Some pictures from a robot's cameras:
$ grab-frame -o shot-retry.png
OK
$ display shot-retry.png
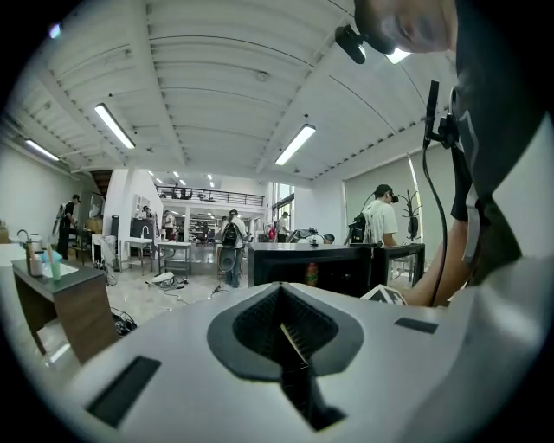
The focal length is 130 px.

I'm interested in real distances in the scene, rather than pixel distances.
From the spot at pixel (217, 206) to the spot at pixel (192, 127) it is 2.78 meters.
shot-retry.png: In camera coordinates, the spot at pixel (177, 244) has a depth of 2.40 meters.
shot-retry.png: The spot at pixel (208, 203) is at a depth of 4.16 meters.
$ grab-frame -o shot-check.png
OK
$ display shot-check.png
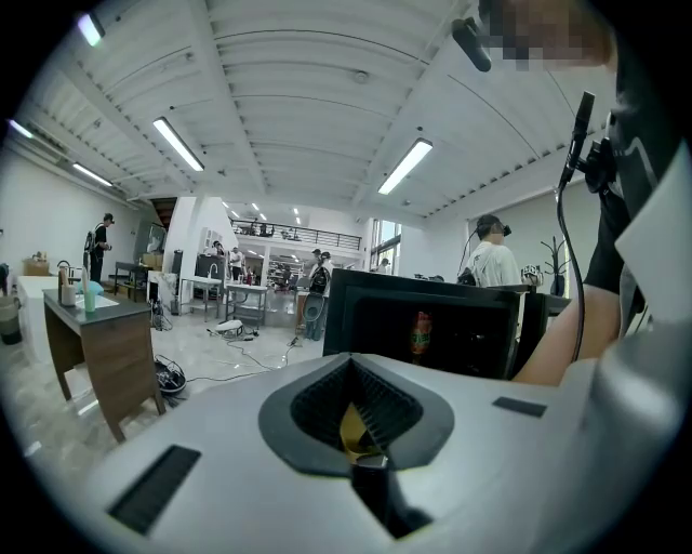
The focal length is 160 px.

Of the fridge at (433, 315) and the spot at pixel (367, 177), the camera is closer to the fridge at (433, 315).
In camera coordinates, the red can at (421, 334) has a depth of 0.37 meters.
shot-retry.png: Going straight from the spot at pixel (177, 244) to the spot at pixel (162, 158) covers 2.17 meters.
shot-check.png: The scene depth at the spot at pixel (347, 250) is 4.53 meters.
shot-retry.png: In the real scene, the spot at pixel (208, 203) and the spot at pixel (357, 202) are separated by 4.52 meters, point to point.
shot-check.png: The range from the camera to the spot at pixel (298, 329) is 2.86 meters.
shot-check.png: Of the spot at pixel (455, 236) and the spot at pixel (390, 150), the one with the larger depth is the spot at pixel (455, 236).
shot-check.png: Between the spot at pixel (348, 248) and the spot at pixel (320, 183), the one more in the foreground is the spot at pixel (320, 183).
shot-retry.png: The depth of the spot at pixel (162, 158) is 2.43 meters.
